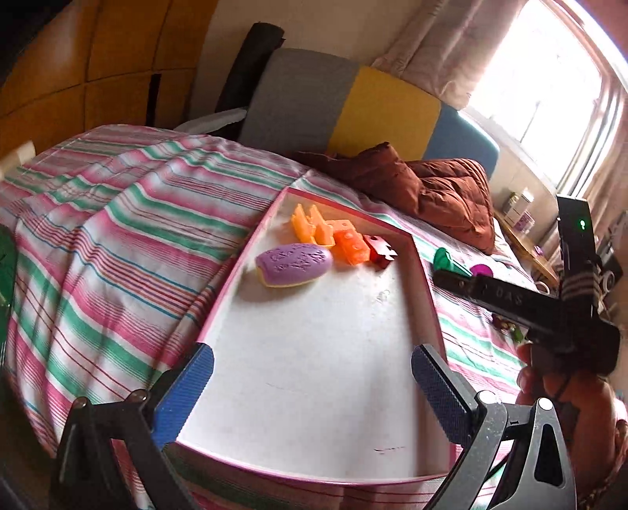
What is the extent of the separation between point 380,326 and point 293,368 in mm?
100

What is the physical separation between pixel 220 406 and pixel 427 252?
378mm

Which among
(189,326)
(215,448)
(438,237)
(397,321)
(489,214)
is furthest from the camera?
(489,214)

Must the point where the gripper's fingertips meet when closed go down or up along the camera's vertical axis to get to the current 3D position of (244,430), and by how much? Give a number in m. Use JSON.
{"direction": "down", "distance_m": 0.065}

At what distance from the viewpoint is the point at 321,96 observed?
2.553ft

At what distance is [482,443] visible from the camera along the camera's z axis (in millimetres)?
42

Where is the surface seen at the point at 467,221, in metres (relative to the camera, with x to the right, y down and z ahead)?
(0.353, -0.121, 0.456)

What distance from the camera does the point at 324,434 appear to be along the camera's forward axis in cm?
13.9

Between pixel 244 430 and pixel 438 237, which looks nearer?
pixel 244 430

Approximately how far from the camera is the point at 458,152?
0.812m

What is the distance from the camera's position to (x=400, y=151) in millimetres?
854

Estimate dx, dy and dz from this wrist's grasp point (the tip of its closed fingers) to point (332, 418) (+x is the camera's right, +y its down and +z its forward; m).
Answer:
(0.015, 0.068, 0.019)

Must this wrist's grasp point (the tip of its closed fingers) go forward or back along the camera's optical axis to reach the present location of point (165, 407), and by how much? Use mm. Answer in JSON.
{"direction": "back", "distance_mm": 68}

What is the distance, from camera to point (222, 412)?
0.130 meters

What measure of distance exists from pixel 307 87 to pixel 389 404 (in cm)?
105.3

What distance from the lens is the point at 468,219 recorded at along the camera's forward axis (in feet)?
1.516

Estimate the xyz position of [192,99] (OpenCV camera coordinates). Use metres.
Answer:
(-0.704, -1.031, 1.008)

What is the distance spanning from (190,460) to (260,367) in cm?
8.6

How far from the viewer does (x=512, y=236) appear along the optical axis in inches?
33.21

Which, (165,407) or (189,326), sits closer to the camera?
(165,407)

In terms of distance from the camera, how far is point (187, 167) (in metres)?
0.336

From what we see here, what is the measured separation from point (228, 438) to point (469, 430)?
0.134 m

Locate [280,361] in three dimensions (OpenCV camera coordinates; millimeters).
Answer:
(-24, 65, 171)

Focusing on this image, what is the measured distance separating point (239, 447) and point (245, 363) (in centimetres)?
6.2

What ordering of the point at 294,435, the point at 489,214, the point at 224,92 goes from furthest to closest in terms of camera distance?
the point at 224,92, the point at 489,214, the point at 294,435

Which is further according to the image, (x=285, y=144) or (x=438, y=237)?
(x=285, y=144)

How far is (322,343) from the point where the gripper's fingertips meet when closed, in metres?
0.067
